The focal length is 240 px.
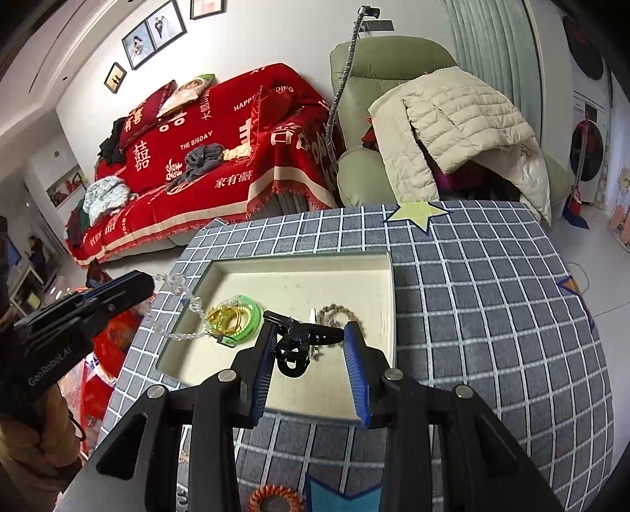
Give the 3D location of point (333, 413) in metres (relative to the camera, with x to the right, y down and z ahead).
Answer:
(0.026, 0.146, 0.213)

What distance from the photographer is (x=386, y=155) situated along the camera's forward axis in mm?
627

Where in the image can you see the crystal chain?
(188,296)

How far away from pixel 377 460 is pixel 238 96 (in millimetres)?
1755

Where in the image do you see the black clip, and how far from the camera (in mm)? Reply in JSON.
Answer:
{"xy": [293, 347], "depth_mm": 114}

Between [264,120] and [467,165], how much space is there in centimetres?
87.5

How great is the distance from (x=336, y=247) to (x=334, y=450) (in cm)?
29.2

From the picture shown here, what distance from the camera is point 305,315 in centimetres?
30.7

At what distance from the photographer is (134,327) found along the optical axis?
0.55m

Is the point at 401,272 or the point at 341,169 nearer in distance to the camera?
the point at 401,272

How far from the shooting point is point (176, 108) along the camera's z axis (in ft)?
4.16

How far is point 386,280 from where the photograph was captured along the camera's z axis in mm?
314

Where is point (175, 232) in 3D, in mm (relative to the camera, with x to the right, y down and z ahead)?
(-771, -215, 1246)

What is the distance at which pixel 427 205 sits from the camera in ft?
1.31

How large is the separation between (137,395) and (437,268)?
1.606 feet

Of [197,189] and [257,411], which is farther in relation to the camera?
[197,189]

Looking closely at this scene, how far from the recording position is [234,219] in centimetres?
110.2

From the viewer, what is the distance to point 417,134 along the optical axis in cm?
53.7

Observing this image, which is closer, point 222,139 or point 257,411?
point 257,411
